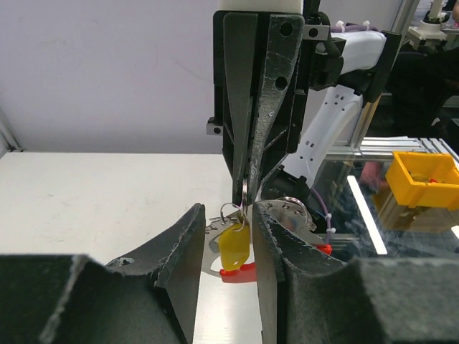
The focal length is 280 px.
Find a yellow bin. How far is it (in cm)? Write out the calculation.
Pixel: (421, 175)
Opposite edges: (421, 206), (424, 153)
Apparent size = √((424 - 421)² + (206 - 153)²) = 53 px
Actual size ≈ 13.1 cm
Depth = focal length × actual size / apparent size = 280 × 13.1 / 53 = 69.2 cm
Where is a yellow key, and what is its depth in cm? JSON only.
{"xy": [233, 240], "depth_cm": 16.6}
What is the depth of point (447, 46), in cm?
156.5
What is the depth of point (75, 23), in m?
0.607
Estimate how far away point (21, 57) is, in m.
0.666
